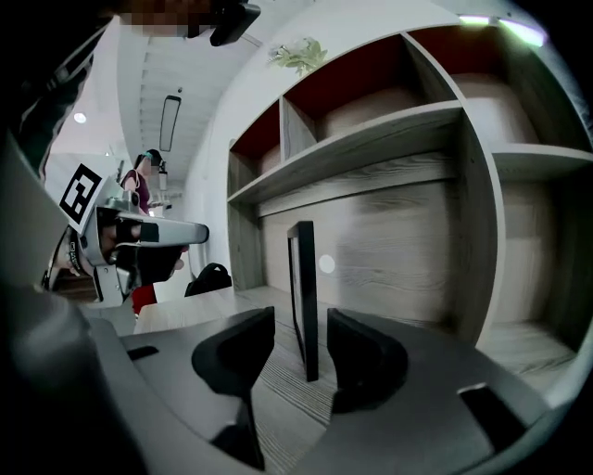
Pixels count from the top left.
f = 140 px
**Question:** Camera distance of the surface at [278, 320]? Use centimetres. Number only.
**Answer:** 30

**Question:** Which of the surface at [309, 119] and the surface at [190, 278] is the camera farther from?
**Answer:** surface at [190, 278]

**Question:** The surface at [345, 245] — depth? Use centimetres. Number only.
**Answer:** 33

**Question:** does the surface at [409, 232] exceed 10 cm in distance from the camera
**Answer:** Yes

**Question:** Can you tell how far the surface at [263, 111] is from the camera? Use centimetres. Number only.
**Answer:** 32

